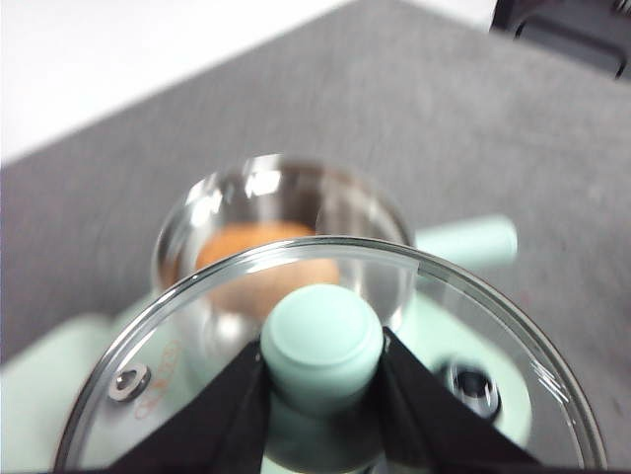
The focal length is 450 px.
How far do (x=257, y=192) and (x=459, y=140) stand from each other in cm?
35.6

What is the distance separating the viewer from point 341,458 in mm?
110

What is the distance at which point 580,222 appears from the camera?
490 mm

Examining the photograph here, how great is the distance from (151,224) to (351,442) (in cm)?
40.8

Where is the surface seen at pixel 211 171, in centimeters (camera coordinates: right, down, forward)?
(-13.1, -7.8, 52.6)

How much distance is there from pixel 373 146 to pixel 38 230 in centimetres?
38.4

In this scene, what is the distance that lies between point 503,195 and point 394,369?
1.536 ft

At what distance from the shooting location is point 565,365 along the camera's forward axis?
145 millimetres

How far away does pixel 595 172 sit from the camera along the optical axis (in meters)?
0.547

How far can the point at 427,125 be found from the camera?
1.962ft

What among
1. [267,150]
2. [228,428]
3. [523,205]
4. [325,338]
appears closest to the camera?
[228,428]

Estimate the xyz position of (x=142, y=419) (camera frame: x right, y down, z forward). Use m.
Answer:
(-0.062, 0.062, 0.154)

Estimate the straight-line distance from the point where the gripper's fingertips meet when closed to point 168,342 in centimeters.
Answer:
7.5

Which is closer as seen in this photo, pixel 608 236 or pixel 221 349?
pixel 221 349

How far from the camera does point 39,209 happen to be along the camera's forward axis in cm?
47.6

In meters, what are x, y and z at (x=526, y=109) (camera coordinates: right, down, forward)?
(0.287, -0.180, 0.633)

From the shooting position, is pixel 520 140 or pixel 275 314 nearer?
pixel 275 314

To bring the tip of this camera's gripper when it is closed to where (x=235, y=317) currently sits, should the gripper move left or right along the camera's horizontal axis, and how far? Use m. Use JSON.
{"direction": "left", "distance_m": 0.037}

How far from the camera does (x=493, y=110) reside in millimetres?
628

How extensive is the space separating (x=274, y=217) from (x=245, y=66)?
0.436 metres

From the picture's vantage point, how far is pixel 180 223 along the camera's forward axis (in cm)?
27.9

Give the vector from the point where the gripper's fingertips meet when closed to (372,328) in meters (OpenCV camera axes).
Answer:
(0.011, -0.008, -0.016)

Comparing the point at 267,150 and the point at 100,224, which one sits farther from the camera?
the point at 267,150

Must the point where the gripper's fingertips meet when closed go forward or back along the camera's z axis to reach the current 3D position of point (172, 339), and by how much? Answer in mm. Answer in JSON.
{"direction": "forward", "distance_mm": 46}

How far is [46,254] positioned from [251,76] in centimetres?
37.7

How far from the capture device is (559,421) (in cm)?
13.8

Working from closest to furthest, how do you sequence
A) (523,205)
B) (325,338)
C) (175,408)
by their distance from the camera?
(325,338)
(175,408)
(523,205)
